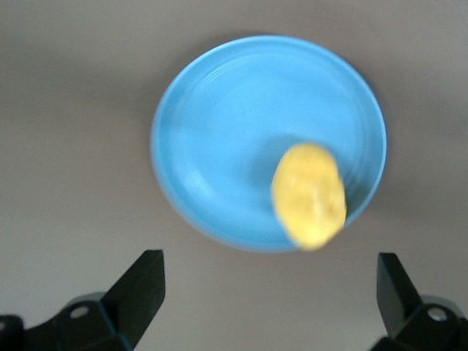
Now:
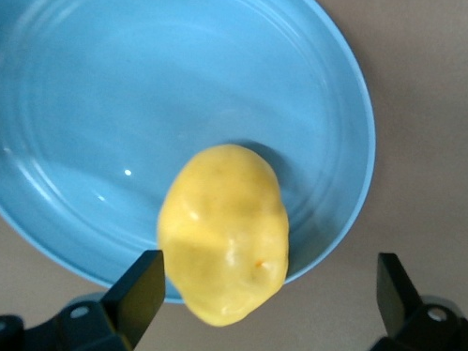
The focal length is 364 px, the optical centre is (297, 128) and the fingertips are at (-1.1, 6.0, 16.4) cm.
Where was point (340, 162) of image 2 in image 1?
[367, 147]
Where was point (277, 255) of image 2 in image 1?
[341, 200]
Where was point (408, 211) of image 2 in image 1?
[413, 173]
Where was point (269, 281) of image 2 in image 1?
[339, 214]
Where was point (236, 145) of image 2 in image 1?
[309, 143]
